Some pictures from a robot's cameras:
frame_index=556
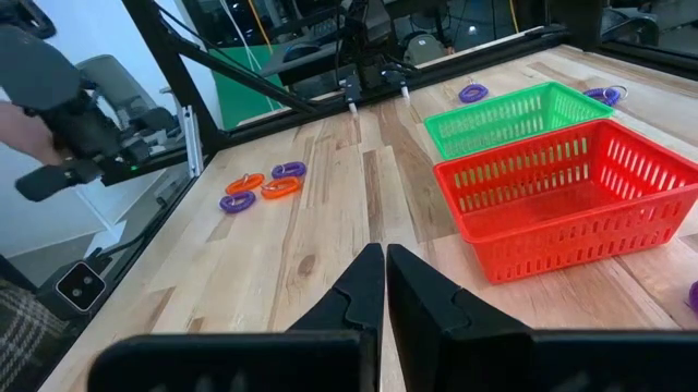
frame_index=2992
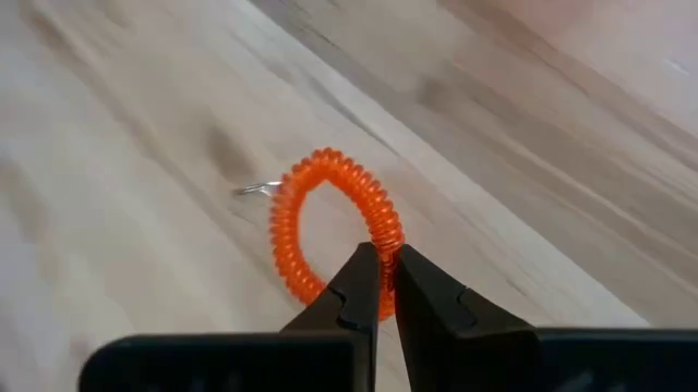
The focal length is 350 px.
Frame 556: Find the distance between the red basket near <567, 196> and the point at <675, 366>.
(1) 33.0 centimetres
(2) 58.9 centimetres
1
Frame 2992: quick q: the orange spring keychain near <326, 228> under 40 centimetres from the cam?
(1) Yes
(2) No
1
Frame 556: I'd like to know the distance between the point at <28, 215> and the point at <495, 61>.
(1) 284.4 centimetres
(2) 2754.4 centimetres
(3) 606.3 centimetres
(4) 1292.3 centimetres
1
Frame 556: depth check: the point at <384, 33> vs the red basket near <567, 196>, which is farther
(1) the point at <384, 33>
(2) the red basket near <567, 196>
1
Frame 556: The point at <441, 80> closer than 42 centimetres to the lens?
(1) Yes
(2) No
2
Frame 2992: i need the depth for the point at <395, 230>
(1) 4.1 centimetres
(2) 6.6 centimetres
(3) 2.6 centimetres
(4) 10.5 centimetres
4
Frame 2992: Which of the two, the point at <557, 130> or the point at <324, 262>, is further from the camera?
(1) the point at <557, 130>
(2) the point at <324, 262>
2
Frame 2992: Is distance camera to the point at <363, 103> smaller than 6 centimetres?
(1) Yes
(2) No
2
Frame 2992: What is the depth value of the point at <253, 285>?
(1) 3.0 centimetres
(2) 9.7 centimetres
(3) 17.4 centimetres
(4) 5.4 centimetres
3
